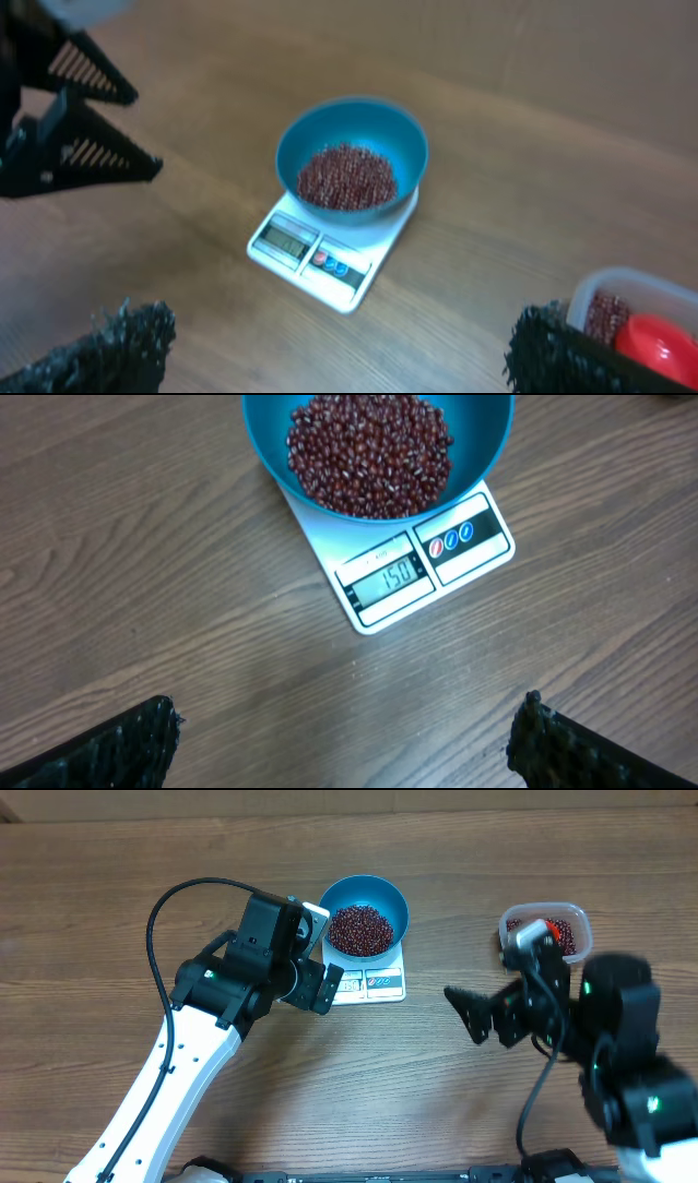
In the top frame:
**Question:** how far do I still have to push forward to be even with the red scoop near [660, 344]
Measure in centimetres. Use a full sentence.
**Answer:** Along where the gripper points, the separation between its tips and the red scoop near [660, 344] is 15.0 cm.

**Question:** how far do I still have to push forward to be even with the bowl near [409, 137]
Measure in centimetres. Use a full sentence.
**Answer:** Along where the gripper points, the separation between its tips and the bowl near [409, 137] is 33.7 cm.

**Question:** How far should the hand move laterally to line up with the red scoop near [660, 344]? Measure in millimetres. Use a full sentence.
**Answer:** The side offset from the fingertips to the red scoop near [660, 344] works out to 267 mm right.

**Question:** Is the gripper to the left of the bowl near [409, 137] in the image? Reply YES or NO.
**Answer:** YES.

